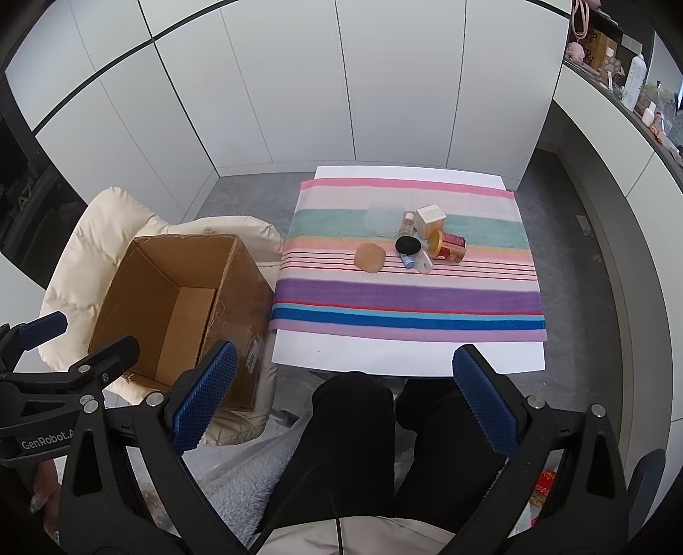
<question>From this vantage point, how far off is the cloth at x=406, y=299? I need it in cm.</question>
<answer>50.1 centimetres</answer>
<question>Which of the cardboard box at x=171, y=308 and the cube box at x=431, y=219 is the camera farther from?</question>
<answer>the cardboard box</answer>
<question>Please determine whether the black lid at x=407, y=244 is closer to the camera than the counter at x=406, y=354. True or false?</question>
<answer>false</answer>
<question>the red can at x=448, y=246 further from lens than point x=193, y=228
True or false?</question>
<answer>false</answer>
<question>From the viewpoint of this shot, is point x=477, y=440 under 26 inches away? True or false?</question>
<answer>true</answer>
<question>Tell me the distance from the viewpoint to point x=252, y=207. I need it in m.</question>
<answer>1.324 metres</answer>
